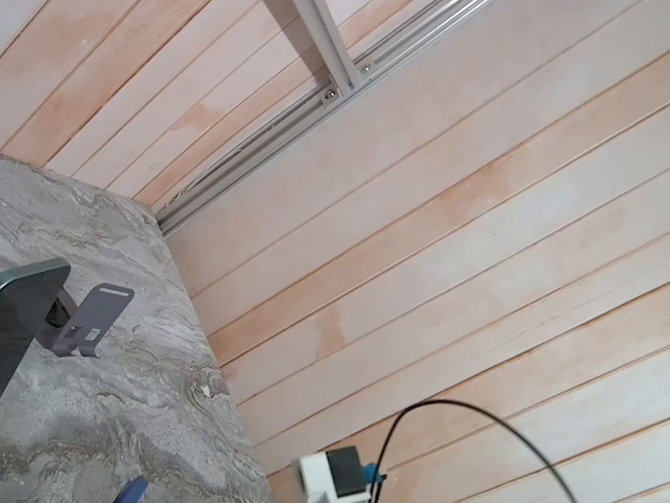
Relative to the camera, the spot at pixel (57, 172) sits at a depth of 24.1 in.
Comparing the spot at pixel (178, 57) with the spot at pixel (262, 187), the nearer to the camera is the spot at pixel (178, 57).
In this image, the depth of the spot at pixel (7, 180) is roughly 20.2 in.
Depth-wise, the spot at pixel (651, 42) exceeds the spot at pixel (201, 80) by 4.3 in.
The range from the camera to the spot at pixel (372, 222) is 31.7 in.
As the crow flies, the spot at pixel (178, 57) to the spot at pixel (262, 187) is 11.4 in.
